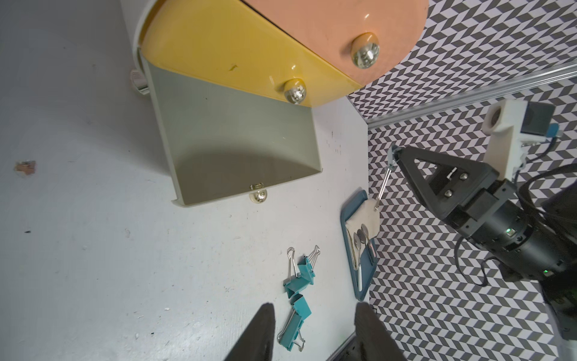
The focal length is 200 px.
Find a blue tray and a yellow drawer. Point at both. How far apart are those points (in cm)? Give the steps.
Blue tray: at (351, 206), depth ≈ 65.1 cm
Yellow drawer: at (209, 40), depth ≈ 12.8 cm
Offset across the image ≈ 24.6 cm
Depth offset = 65.1 - 12.8 = 52.3 cm
Distance = √(offset across the image² + depth offset²) = √(24.6² + 52.3²) = 57.8 cm
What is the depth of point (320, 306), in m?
0.483
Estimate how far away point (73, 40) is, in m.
0.176
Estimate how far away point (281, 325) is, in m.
0.371
